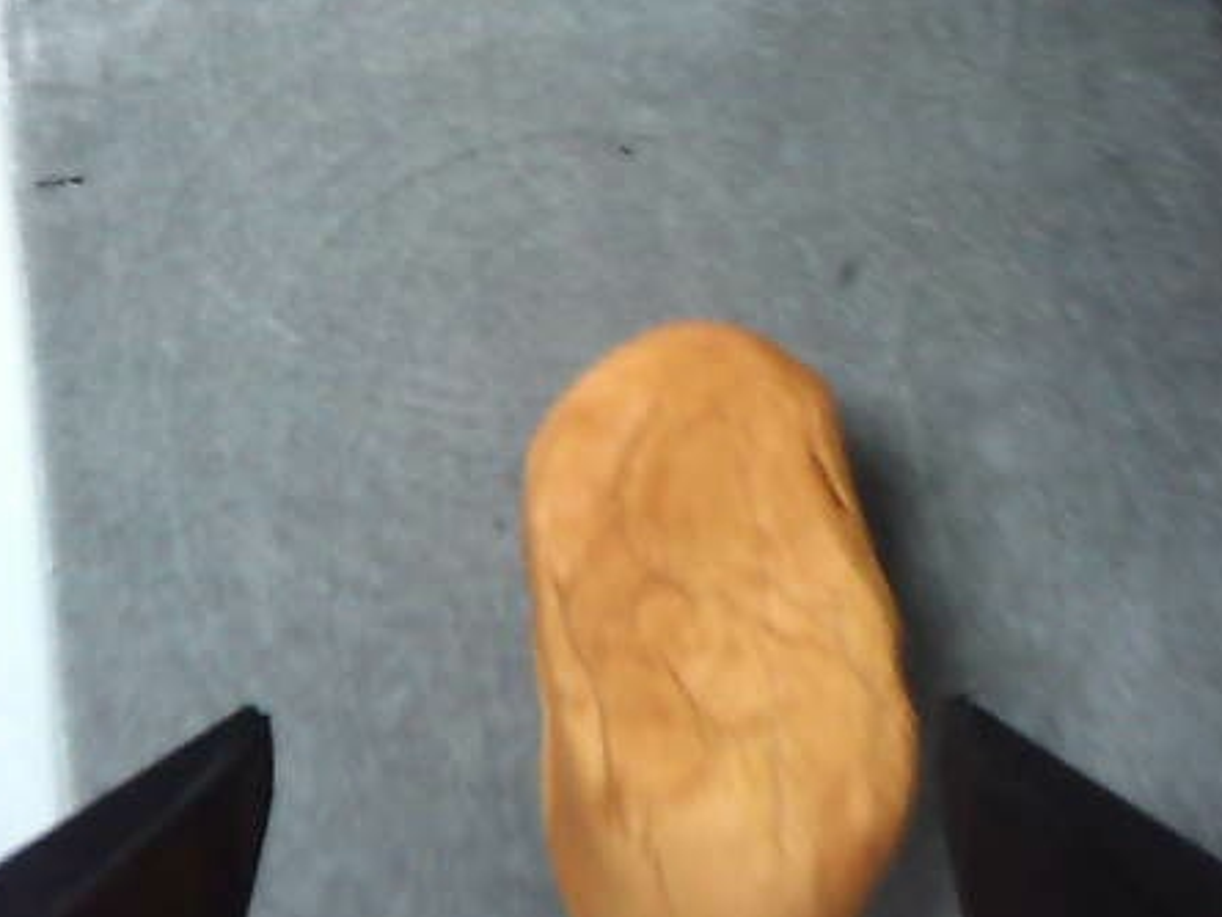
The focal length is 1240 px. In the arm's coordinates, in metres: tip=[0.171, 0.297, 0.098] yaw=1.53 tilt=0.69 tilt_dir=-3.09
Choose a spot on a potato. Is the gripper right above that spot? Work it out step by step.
Potato: pixel (730, 725)
Spot straight below the gripper: (627, 767)
Gap right in the picture ≈ 0.013 m
Gap up in the picture ≈ 0.005 m
Picture right, in the arm's axes = (cos(yaw), sin(yaw)) = (cos(1.53), sin(1.53)) = (0.041, 0.999)
Picture up, in the arm's axes = (-sin(yaw), cos(yaw)) = (-0.999, 0.041)
Move = gap right * picture right + gap up * picture up = 0.013 * (0.041, 0.999) + 0.005 * (-0.999, 0.041) = (-0.004, 0.013) m
Target = tip + move = (0.171, 0.297) + (-0.004, 0.013) = (0.167, 0.310) m
Distance to move = sqrt((-0.004)^2 + 0.013^2) = 0.014 m
Lined up (within 0.02 m)? 0.014 < 0.02, so yes
